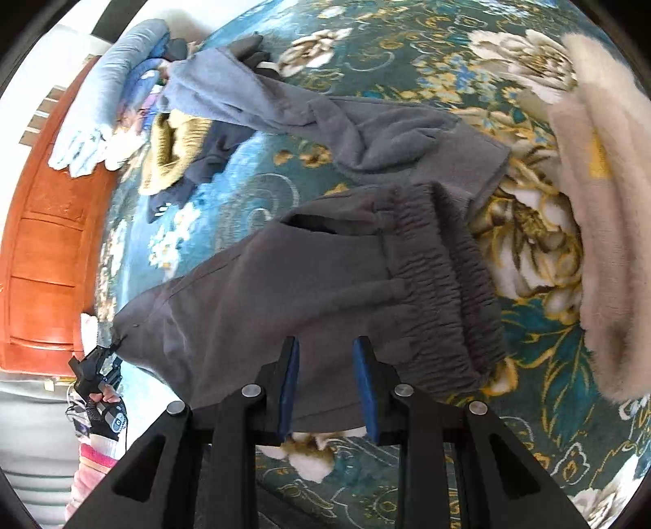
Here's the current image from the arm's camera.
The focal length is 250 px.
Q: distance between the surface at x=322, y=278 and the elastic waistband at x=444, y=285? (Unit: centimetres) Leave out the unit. 8.9
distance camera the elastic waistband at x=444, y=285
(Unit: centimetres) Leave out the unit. 13.6
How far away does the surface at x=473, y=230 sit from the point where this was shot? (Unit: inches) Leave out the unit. 6.9
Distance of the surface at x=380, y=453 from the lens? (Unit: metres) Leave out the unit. 0.185
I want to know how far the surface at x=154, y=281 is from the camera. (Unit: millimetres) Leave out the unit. 443
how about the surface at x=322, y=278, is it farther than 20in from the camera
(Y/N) N
